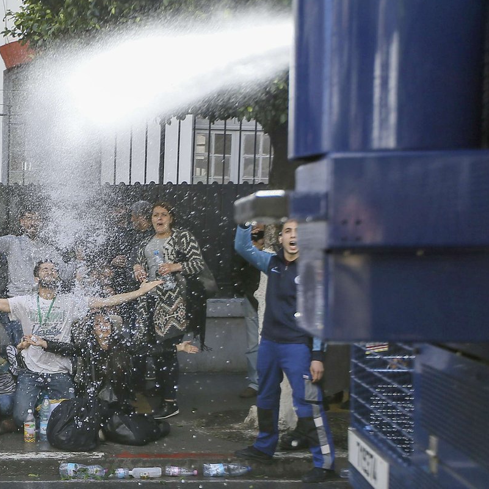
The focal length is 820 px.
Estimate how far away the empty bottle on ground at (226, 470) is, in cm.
577.7
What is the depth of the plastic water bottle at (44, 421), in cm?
639.8
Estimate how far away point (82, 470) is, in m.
5.742
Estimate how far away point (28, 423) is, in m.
6.340
